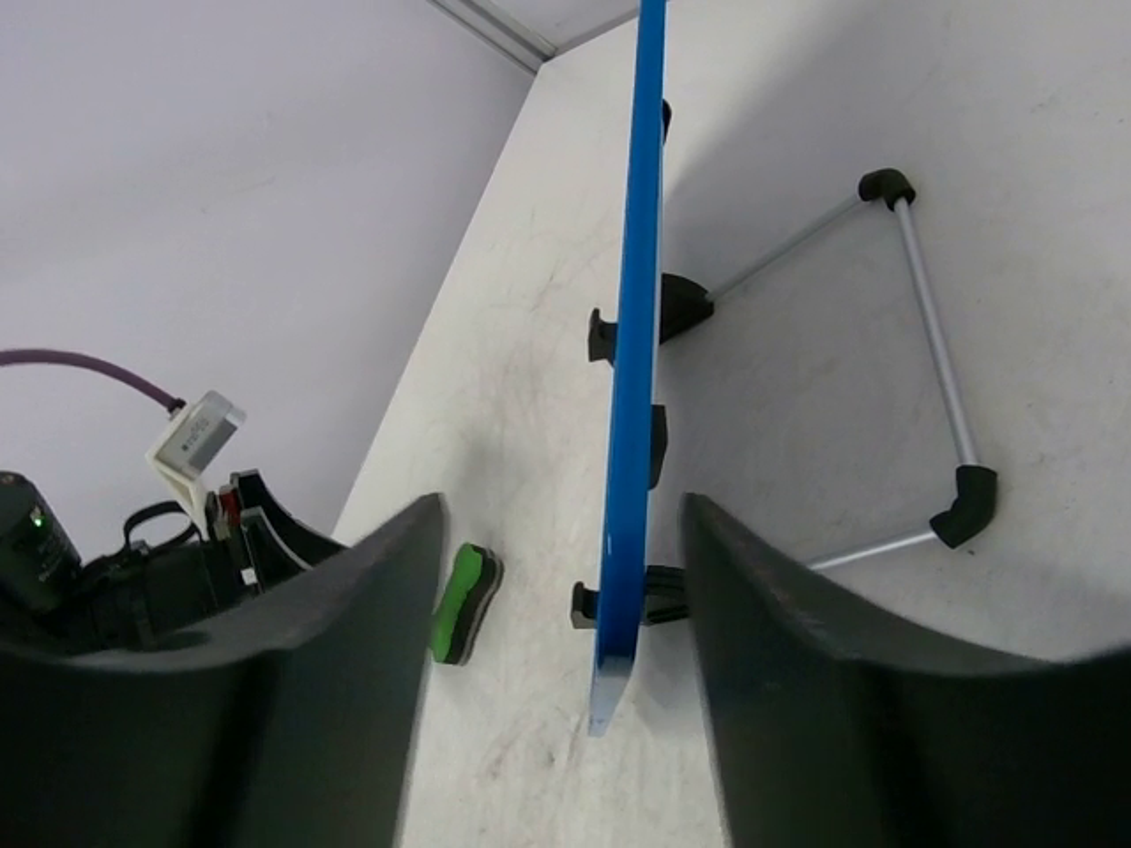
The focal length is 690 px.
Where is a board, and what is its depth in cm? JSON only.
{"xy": [638, 322], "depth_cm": 11.1}
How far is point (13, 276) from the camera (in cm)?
62.5
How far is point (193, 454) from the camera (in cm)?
35.4
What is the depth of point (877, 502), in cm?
23.3
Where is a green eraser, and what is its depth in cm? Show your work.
Position in the image: (478, 569)
Endpoints: (443, 664), (485, 549)
Span in the image = sqrt((485 - 443)^2 + (664 - 549)^2) = 122 px
Real span: about 7.4 cm
Distance from the camera = focal length * real span / span in the image = 690 * 7.4 / 122 = 41.9 cm
